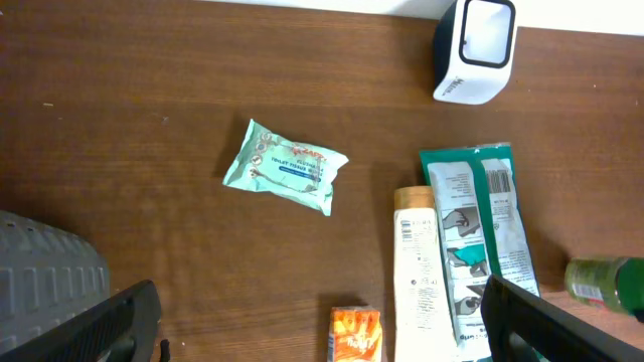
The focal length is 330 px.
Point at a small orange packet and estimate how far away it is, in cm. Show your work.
Pixel: (354, 328)
Opposite edges: (329, 334), (381, 334)
Size in pixels = 381 - 329 = 52 px
Real size ≈ 5.8 cm
Distance from the camera = focal length × real size / size in pixels = 330 × 5.8 / 52 = 36.8 cm
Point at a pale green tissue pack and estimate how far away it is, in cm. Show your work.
Pixel: (285, 167)
Opposite edges: (239, 153), (331, 182)
Size in pixels = √((331 - 239)² + (182 - 153)²) = 96 px
Real size ≈ 11.1 cm
Distance from the camera = focal length × real size / size in pixels = 330 × 11.1 / 96 = 38.2 cm
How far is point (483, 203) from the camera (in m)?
0.426
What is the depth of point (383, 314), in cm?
39.2
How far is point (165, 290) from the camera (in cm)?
35.2
